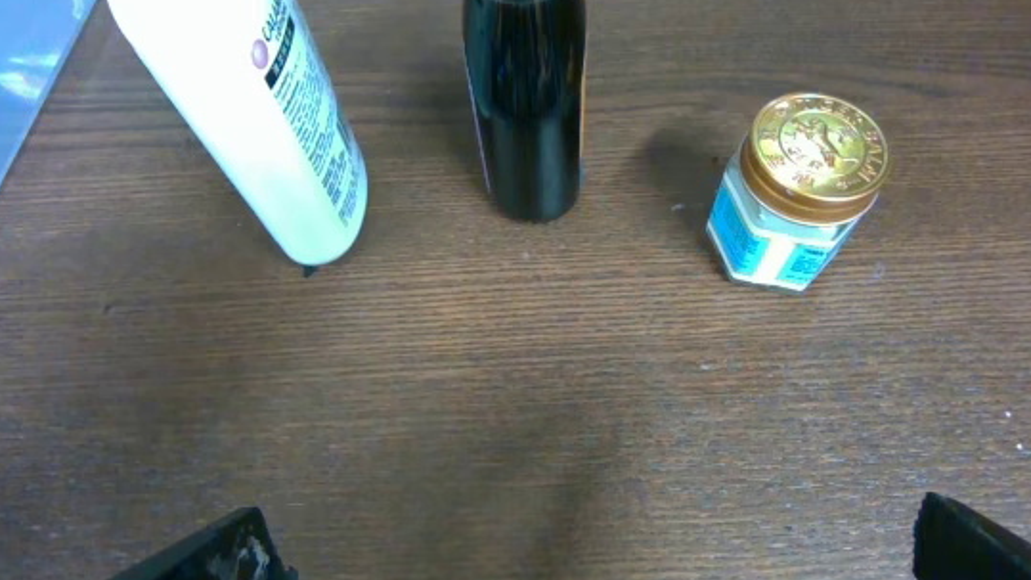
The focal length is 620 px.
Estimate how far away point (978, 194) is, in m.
0.224
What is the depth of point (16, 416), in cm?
18.7
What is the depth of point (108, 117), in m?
0.240
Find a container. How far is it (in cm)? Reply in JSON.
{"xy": [810, 165], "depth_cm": 16.3}
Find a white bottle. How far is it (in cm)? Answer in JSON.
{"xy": [215, 29], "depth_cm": 12.9}
